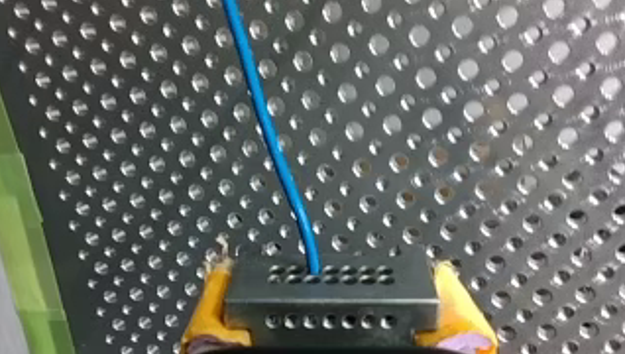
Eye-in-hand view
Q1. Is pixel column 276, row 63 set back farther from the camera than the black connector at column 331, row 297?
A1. yes

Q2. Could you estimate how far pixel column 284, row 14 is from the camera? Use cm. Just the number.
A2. 30.3

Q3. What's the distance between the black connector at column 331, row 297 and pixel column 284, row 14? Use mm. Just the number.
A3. 218

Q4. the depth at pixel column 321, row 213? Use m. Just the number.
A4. 0.323

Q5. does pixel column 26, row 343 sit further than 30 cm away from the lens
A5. yes

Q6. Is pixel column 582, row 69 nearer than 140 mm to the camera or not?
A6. no

